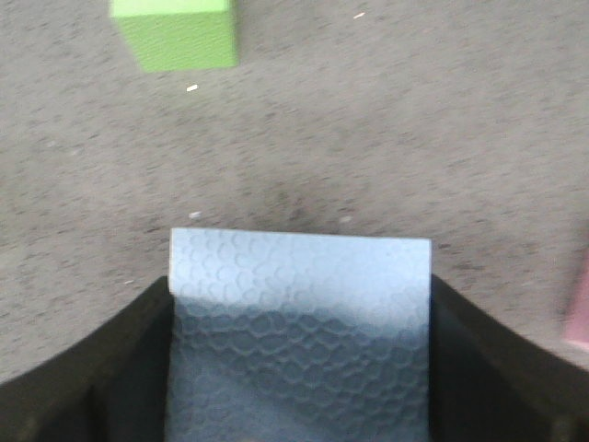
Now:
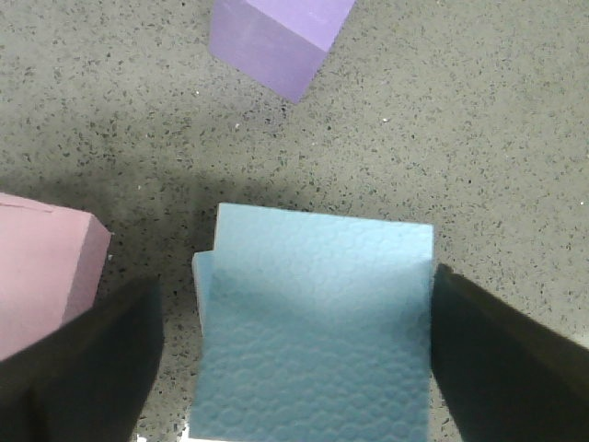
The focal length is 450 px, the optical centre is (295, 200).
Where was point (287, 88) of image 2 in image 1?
out of view
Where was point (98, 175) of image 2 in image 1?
out of view
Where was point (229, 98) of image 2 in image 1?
out of view
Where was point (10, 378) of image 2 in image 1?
on the gripper
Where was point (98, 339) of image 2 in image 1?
on the gripper
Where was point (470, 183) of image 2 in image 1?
out of view
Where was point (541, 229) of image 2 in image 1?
out of view
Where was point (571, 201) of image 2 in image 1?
out of view
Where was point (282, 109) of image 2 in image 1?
out of view
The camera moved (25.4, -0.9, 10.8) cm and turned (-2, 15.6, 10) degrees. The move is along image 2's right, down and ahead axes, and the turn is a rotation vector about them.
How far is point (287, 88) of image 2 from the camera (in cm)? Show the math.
In image 1: out of view, so can't triangulate
Depth by eye ≈ 25.7 cm
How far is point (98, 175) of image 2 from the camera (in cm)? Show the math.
In image 1: out of view, so can't triangulate
Depth by eye ≈ 23.2 cm
